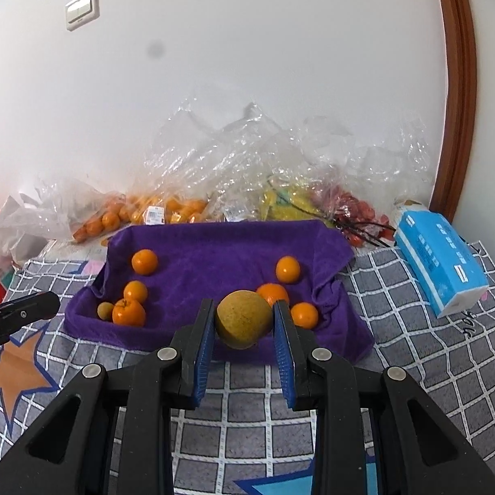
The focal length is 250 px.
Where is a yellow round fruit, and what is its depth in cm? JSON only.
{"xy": [245, 317], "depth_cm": 10.6}
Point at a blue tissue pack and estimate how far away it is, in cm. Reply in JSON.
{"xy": [453, 281], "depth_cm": 21.7}
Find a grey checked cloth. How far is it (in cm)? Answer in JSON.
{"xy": [267, 435], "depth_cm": 17.9}
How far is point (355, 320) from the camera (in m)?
0.254
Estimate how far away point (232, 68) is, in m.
0.380
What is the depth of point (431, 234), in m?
0.273
